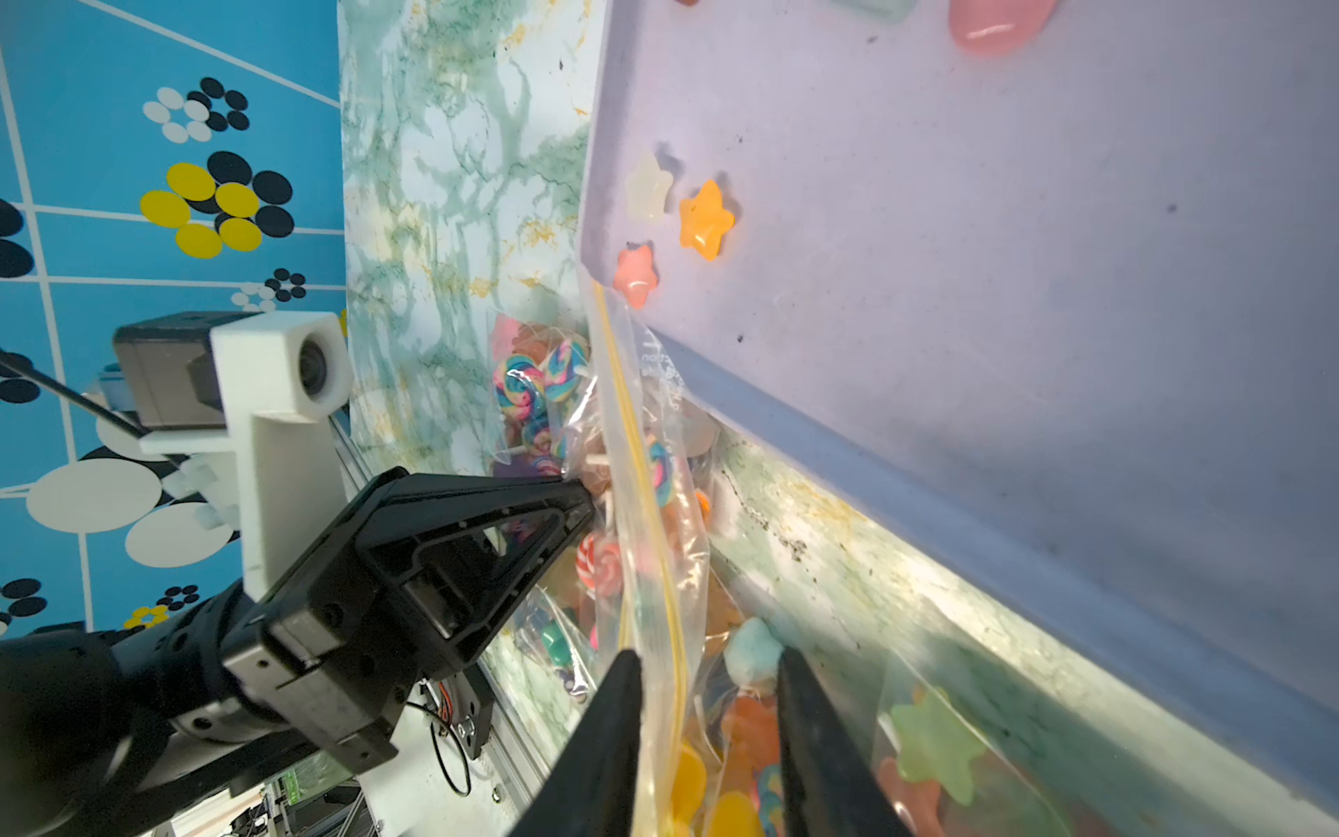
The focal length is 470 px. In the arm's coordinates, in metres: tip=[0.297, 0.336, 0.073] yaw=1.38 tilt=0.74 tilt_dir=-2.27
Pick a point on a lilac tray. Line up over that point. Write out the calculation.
Lilac tray: pixel (1011, 309)
Spot straight below the gripper: (828, 563)
Error right in the picture ≈ 0.042 m
Error up in the picture ≈ 0.071 m
Picture right, in the arm's axes = (cos(yaw), sin(yaw)) = (cos(1.38), sin(1.38)) = (0.190, 0.982)
Picture up, in the arm's axes = (-sin(yaw), cos(yaw)) = (-0.982, 0.190)
Move = error right · picture right + error up · picture up = 0.042 · (0.190, 0.982) + 0.071 · (-0.982, 0.190) = (-0.062, 0.055) m
Target = tip + move = (0.297, 0.336) + (-0.062, 0.055) = (0.235, 0.391) m
Distance to move = √((-0.062)² + 0.055²) = 0.083 m
Lined up already (within 0.02 m)? 0.083 ≥ 0.02, so no
